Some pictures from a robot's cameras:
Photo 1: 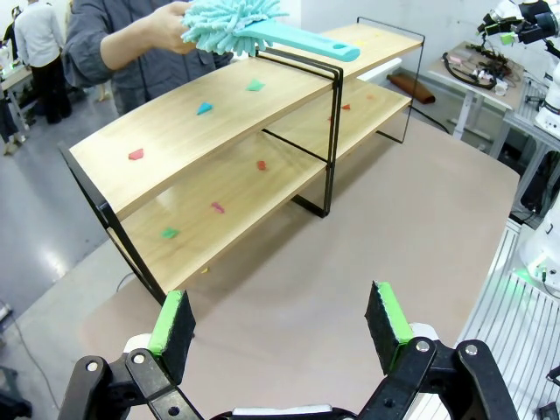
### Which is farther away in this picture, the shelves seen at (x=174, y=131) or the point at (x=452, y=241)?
Probably the point at (x=452, y=241).

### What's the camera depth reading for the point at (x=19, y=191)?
212.6 centimetres from the camera.

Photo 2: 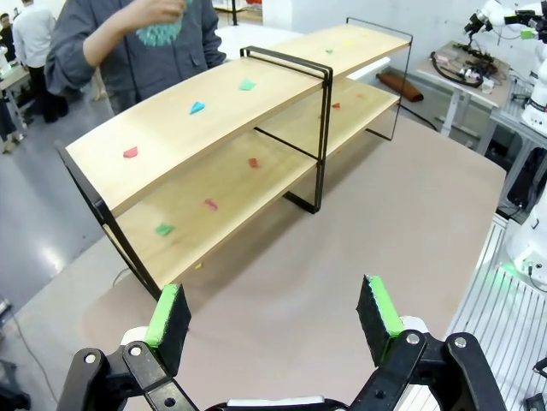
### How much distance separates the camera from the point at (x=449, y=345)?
Close to 8.4 centimetres.

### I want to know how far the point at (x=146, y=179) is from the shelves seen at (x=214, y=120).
Roughly 13.3 centimetres in a straight line.

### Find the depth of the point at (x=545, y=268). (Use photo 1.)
The depth is 69.8 centimetres.

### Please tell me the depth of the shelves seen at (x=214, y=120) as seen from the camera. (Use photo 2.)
Close to 41.1 centimetres.

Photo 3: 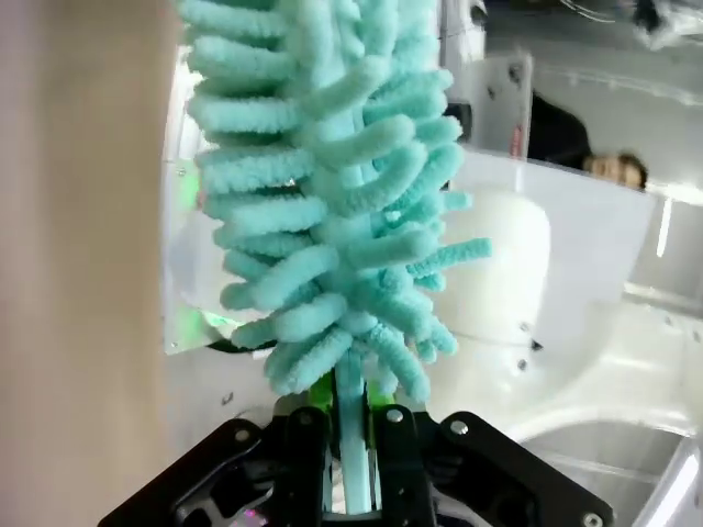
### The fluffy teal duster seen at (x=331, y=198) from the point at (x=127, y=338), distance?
24.3 centimetres or so.

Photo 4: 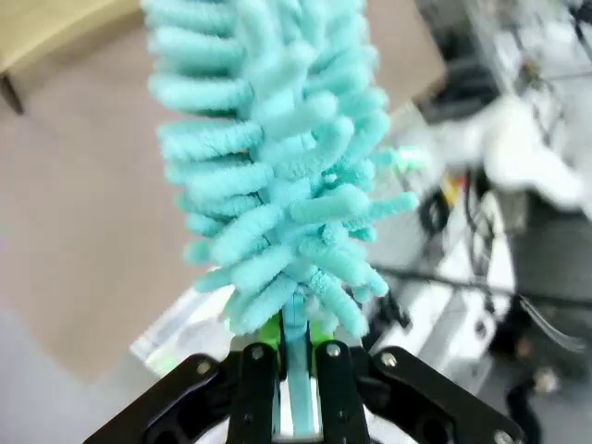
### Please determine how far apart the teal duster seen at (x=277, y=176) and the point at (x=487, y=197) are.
Close to 126.3 centimetres.

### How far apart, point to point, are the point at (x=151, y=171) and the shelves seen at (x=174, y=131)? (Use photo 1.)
About 8.2 centimetres, straight-line.

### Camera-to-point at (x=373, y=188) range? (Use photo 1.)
Depth: 80.6 centimetres.

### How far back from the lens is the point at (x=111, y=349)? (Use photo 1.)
It's about 53.0 centimetres away.

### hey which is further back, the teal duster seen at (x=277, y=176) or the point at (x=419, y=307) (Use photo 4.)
The point at (x=419, y=307) is further away.

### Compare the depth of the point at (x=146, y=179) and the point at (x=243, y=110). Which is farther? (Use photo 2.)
The point at (x=243, y=110) is further.

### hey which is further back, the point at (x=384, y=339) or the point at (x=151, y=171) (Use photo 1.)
the point at (x=151, y=171)

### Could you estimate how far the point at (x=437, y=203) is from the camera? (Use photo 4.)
Looks like 108.9 centimetres.

